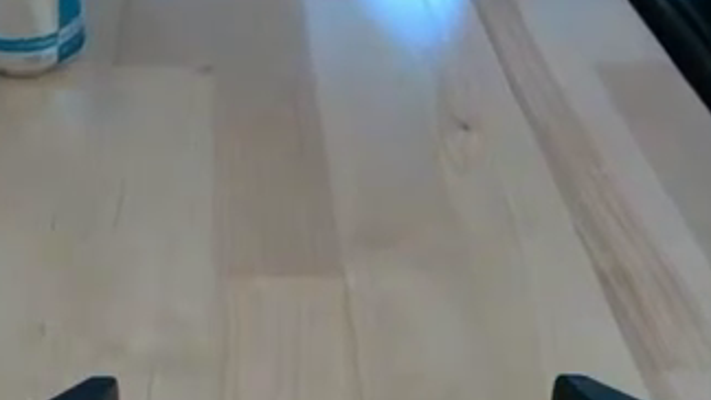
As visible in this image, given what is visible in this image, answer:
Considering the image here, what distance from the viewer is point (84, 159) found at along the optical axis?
28.3 cm

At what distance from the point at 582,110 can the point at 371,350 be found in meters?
0.177

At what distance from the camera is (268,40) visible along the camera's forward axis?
0.361 metres

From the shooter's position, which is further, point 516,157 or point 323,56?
point 323,56

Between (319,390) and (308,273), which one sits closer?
(319,390)

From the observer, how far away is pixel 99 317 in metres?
0.228

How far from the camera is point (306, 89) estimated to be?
13.23 inches

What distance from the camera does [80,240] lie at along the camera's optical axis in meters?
0.251

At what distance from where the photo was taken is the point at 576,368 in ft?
0.798

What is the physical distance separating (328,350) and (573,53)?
0.230 m

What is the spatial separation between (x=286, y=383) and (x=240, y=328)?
0.026m

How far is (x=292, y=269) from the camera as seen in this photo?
0.841 feet

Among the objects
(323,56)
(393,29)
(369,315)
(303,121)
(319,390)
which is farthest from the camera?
(393,29)

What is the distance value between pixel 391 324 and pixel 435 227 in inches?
2.06

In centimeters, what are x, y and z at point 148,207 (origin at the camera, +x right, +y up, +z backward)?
(-8.0, -0.3, -26.8)

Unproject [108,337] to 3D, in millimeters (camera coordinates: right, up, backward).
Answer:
(-81, -45, -223)

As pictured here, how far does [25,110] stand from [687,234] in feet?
0.915

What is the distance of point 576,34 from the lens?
1.317 feet

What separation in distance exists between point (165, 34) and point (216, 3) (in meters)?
0.039

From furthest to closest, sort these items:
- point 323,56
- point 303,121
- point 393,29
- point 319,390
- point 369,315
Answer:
point 393,29, point 323,56, point 303,121, point 369,315, point 319,390

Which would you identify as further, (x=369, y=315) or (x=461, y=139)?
(x=461, y=139)

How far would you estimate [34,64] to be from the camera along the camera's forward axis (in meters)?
0.314

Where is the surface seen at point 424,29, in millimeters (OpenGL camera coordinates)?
(34, 87, -387)
